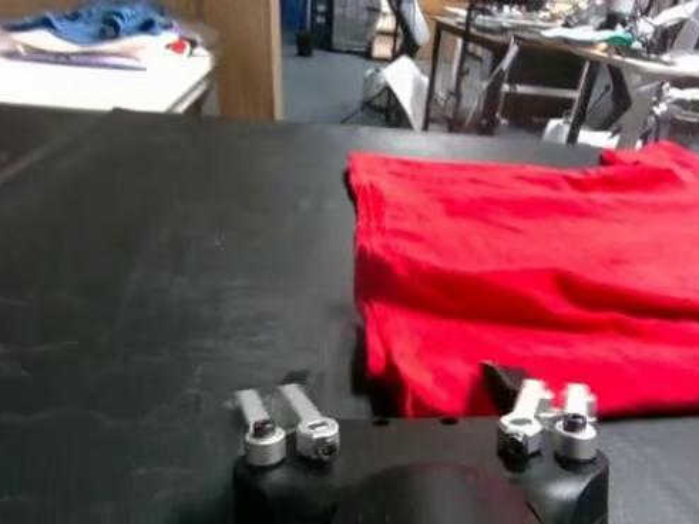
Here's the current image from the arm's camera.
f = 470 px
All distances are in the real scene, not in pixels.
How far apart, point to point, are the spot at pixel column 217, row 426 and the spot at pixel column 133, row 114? 47.0 cm
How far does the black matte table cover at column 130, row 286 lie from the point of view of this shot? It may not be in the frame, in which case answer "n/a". 28.6 cm
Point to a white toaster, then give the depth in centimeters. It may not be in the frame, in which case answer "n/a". n/a
